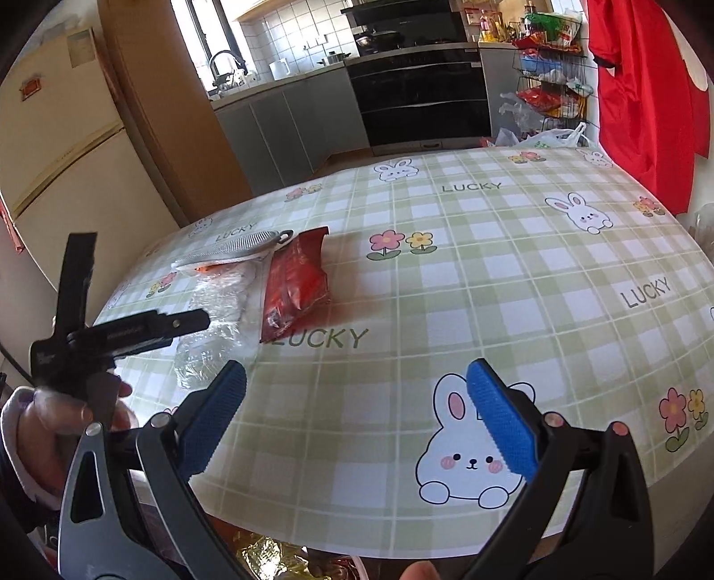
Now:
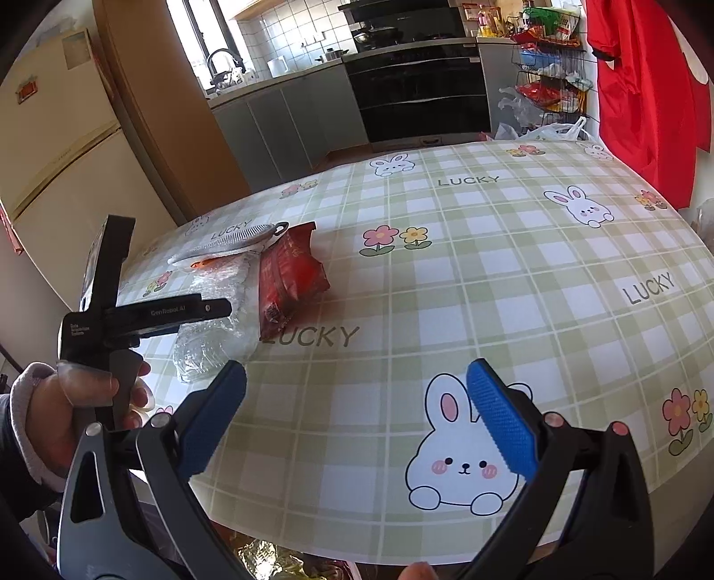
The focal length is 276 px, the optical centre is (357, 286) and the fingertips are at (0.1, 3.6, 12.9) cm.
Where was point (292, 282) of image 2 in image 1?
[295, 289]
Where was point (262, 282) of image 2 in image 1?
[269, 285]
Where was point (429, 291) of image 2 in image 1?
[435, 294]
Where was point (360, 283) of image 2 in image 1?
[367, 287]
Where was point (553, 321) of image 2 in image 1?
[554, 324]
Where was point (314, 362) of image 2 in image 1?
[324, 363]
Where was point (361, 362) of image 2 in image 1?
[370, 362]
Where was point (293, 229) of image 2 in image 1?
[301, 234]
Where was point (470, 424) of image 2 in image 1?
[476, 422]
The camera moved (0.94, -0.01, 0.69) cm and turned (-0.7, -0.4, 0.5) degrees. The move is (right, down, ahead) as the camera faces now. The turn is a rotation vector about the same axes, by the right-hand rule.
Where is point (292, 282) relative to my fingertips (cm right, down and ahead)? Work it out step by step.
Same point in image 1: (295, 289)
Lens distortion: small
Without the rotation = (295, 289) rotated by (0.7, 0.4, -0.5) degrees = (297, 286)
Parallax in x = 297 − 292 = 5 px, too small to triangulate
Depth ≈ 25.4 cm
Right of the camera = (x − centre x) × depth ÷ focal length = (292 − 357) × 25.4 ÷ 276 = -6.0 cm
Down from the camera = (y − centre y) × depth ÷ focal length = (282 − 286) × 25.4 ÷ 276 = -0.4 cm
Offset = (right, down, depth) − fingertips = (-6.0, -0.4, 25.4) − (0.1, 3.6, 12.9) = (-6.1, -4.0, 12.5) cm
If I closed now, would that point be between the fingertips? no
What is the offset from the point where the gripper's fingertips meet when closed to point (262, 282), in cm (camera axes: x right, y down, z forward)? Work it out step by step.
Same point in image 1: (269, 285)
Lens distortion: too large to triangulate
Depth ≈ 29.3 cm
Right of the camera ≈ -10.6 cm
Down from the camera ≈ -0.4 cm
Offset = (right, down, depth) − fingertips = (-10.6, -0.4, 29.3) − (0.1, 3.6, 12.9) = (-10.7, -4.0, 16.4) cm
If I closed now, would that point be between the fingertips? no
